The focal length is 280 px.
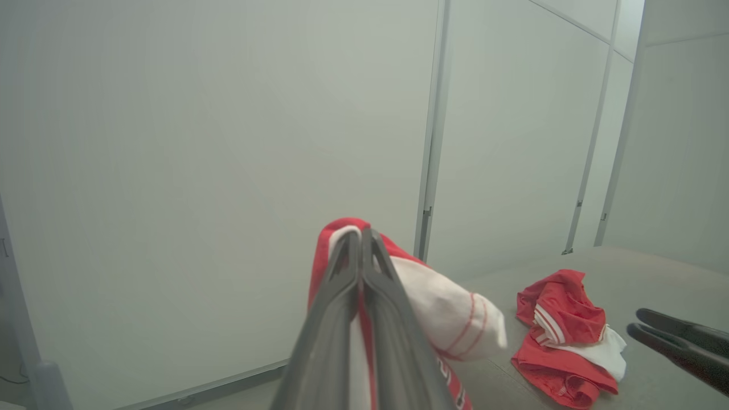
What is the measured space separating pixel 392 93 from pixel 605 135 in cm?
128.0

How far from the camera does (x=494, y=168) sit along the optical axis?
103.8cm

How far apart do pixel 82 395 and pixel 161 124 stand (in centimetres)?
61.2

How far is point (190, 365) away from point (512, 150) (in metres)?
1.242

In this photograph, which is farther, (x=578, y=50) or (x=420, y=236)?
(x=578, y=50)

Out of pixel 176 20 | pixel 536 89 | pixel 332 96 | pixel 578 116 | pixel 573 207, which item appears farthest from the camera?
pixel 573 207

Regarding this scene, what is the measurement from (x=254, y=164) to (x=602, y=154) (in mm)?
1663

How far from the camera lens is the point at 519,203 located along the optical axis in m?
1.163

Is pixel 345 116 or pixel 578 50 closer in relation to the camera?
pixel 345 116

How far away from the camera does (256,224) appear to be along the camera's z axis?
2.196 feet

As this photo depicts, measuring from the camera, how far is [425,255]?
1.002 metres

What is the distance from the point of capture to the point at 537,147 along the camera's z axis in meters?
1.128

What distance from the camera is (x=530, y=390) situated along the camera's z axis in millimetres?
418

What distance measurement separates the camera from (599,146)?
135.2 cm

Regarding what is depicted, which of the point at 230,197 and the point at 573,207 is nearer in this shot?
the point at 230,197

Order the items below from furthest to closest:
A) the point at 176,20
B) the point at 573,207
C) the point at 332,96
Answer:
the point at 573,207 → the point at 332,96 → the point at 176,20

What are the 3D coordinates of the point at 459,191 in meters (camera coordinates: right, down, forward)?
(0.337, -0.098, 0.989)

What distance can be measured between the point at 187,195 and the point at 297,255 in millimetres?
297

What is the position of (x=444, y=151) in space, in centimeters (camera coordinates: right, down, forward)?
(26.0, -22.1, 91.0)

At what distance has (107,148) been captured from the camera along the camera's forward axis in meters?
0.494

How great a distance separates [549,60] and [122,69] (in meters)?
1.311

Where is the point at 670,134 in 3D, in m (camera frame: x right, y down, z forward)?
(1.224, -0.340, 1.041)

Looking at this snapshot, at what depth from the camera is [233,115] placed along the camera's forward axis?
588mm
